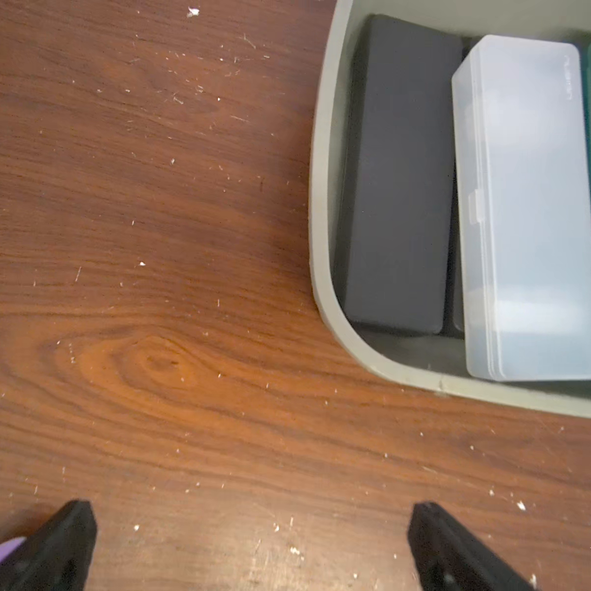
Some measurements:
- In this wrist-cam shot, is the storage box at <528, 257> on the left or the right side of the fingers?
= right
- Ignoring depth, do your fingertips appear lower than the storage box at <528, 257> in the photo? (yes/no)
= yes
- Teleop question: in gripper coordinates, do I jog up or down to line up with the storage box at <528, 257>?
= up
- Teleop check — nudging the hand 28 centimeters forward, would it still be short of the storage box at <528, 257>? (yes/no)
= no
